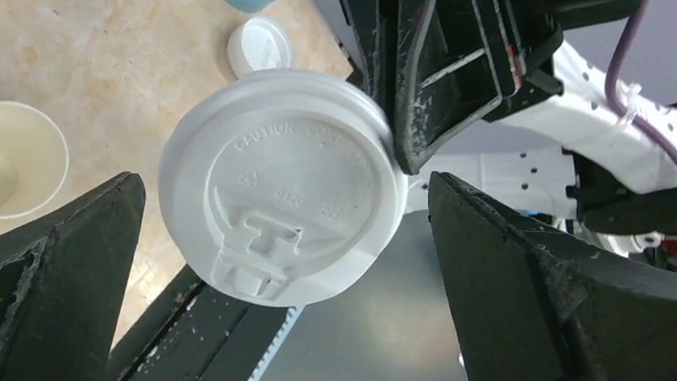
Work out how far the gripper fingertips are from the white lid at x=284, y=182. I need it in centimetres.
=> 1.6 centimeters
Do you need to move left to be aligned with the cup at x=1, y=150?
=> yes
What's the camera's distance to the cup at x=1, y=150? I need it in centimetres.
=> 46.0 centimeters
